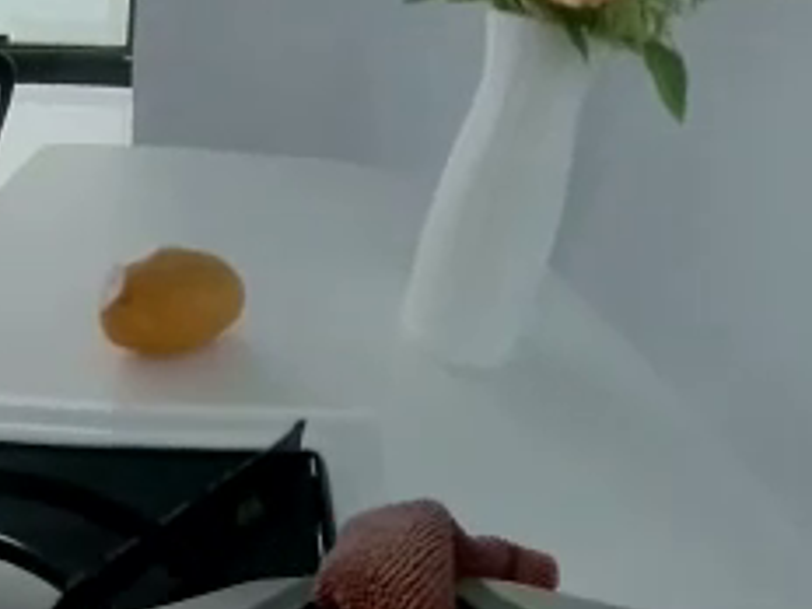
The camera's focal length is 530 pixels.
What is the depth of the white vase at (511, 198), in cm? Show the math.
True span ≈ 8.2 cm
Edges: (443, 177), (560, 213)
Span in pixels = √((560 - 443)² + (213 - 177)²) = 122 px
Distance from the camera = focal length · true span / span in pixels = 530 · 8.2 / 122 = 35.6 cm
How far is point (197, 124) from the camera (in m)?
1.118
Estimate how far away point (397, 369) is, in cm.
37.1
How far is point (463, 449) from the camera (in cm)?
31.8
